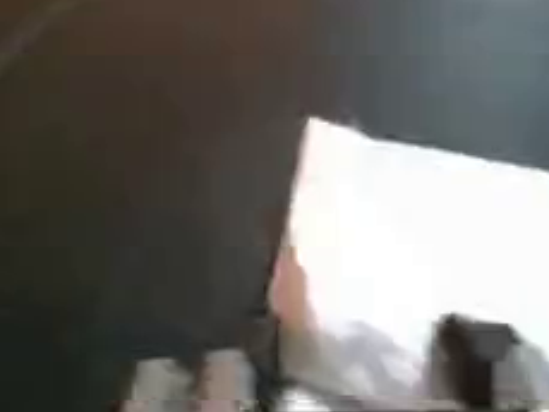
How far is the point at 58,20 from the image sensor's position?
1.254ft

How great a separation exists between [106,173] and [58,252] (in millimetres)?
45

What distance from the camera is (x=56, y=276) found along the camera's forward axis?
23.9cm

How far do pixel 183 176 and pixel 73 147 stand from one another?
4.3 cm

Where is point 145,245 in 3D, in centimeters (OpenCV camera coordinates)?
(-4.0, 1.2, 25.6)

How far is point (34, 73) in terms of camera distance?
0.338 meters

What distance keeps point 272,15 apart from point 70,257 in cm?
21.6

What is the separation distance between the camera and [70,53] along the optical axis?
13.99 inches

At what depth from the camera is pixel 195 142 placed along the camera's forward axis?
0.307m

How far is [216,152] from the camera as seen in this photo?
30.3 centimetres

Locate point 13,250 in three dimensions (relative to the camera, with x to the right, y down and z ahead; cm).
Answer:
(-7.8, 1.3, 24.7)

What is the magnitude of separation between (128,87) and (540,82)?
0.202 meters

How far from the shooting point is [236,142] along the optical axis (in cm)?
31.1

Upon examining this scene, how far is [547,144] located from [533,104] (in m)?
0.038

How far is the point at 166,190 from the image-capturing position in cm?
28.1

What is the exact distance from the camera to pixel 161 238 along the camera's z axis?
0.850 ft

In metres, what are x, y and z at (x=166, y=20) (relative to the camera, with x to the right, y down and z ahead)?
(-0.053, -0.093, 0.396)
